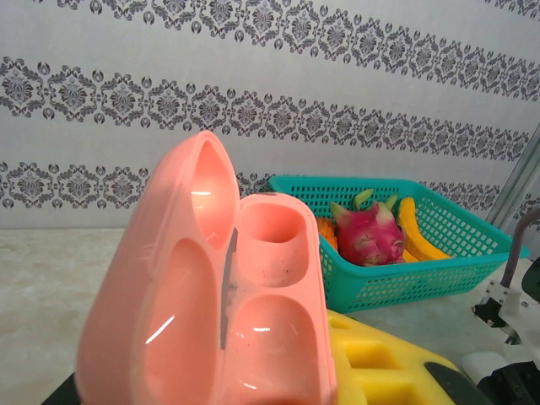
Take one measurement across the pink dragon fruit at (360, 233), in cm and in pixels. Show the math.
Physical size ≈ 9.8 cm
Edge pixels: (337, 234), (403, 233)
Size in pixels = √((403 − 337)² + (234 − 233)²) = 66 px
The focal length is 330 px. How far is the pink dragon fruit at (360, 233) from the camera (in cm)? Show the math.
Distance from the camera = focal length × physical size ÷ size in pixels = 330 × 9.8 ÷ 66 = 49.0 cm
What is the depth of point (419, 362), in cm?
6.5
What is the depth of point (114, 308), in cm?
4.8
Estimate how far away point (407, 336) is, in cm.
44.0
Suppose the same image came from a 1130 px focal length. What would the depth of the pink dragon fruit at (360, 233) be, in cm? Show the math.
Distance from the camera = focal length × physical size ÷ size in pixels = 1130 × 9.8 ÷ 66 = 167.8 cm
